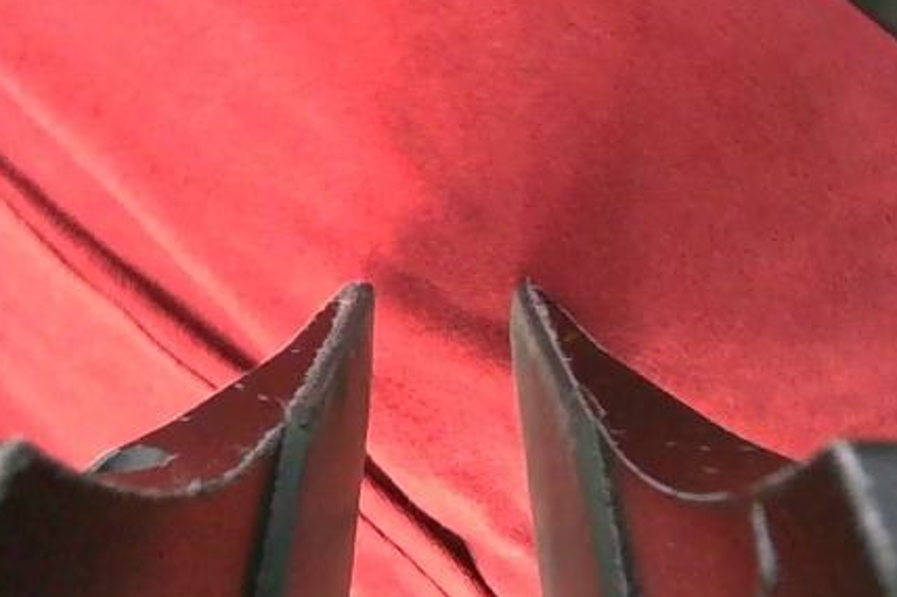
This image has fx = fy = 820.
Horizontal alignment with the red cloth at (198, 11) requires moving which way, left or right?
Left
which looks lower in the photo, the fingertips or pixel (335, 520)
Pixel (335, 520)
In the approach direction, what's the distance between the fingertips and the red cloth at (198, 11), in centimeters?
4.6 centimeters
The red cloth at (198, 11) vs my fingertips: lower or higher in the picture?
Higher
